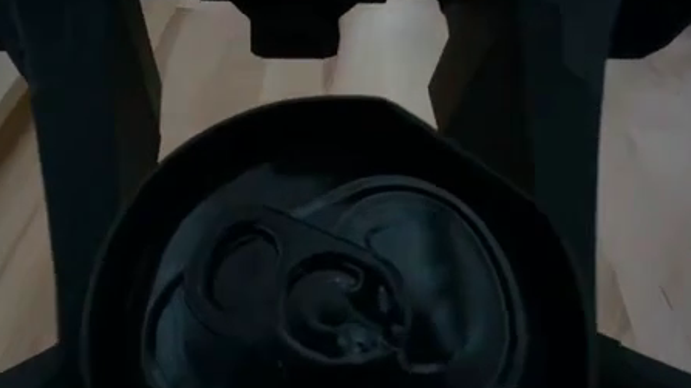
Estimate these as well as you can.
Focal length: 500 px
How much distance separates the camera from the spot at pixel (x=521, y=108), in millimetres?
77 mm or so.
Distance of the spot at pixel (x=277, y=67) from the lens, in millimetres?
400 mm or so.
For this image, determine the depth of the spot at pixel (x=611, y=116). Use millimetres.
Its depth is about 408 mm.
